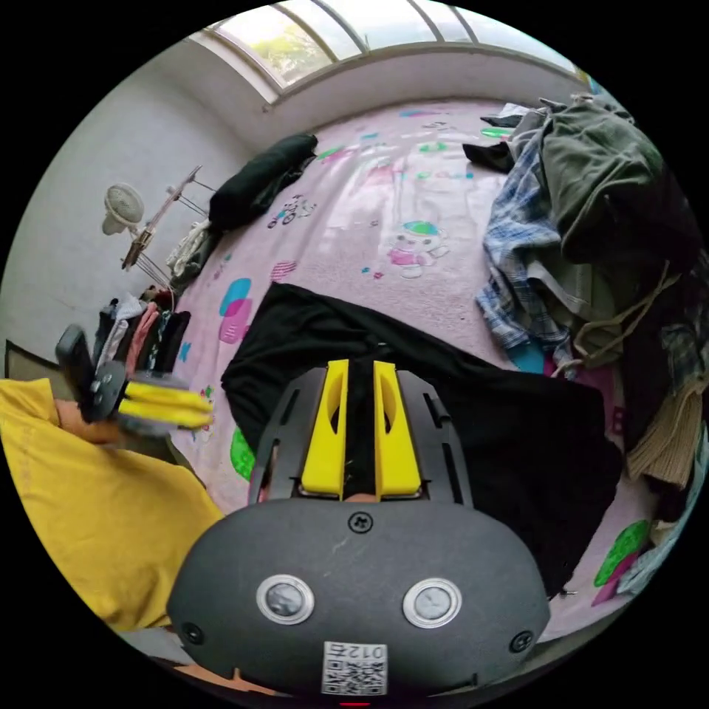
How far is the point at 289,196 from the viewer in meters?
0.537

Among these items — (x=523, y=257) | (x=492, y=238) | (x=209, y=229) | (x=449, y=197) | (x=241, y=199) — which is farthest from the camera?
(x=209, y=229)

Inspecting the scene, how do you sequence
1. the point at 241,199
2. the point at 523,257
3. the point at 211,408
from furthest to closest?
the point at 241,199 > the point at 211,408 > the point at 523,257

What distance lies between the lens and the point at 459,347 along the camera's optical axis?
8.94 inches

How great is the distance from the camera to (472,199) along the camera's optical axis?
27.5 cm

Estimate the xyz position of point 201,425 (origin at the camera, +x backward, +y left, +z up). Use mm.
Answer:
(-386, 359, -151)

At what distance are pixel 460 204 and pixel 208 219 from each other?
0.972 metres

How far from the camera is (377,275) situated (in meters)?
0.299

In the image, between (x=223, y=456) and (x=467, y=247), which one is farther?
(x=223, y=456)

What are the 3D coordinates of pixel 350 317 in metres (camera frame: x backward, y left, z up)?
(-0.276, 0.007, 0.058)

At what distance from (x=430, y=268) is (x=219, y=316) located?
51.3 centimetres

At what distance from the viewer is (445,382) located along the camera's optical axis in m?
0.212

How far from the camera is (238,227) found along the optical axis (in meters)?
0.647

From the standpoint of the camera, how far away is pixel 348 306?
28.5 centimetres

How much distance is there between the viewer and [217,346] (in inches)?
17.22

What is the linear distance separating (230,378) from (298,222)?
0.407 meters

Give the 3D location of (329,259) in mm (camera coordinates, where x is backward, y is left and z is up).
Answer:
(-353, 50, 184)

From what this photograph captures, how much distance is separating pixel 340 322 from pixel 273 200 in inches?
25.87

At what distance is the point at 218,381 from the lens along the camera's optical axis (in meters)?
0.398

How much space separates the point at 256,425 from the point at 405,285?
30.9 cm

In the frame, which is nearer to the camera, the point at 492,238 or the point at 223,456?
the point at 492,238

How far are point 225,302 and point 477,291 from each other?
56.9cm
